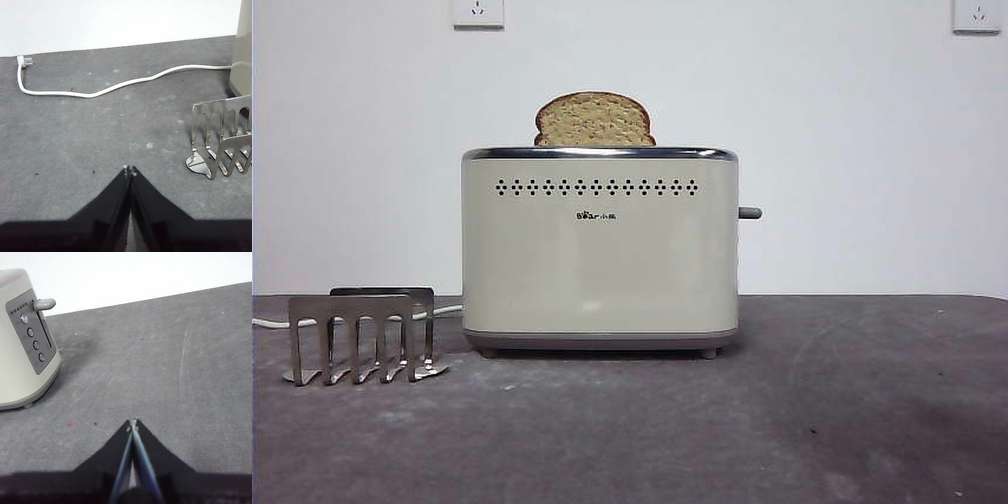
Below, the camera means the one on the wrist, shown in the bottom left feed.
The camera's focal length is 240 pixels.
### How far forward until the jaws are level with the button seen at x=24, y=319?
Something like 24.5 cm.

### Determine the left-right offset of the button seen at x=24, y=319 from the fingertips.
Something like 15.3 cm to the left.

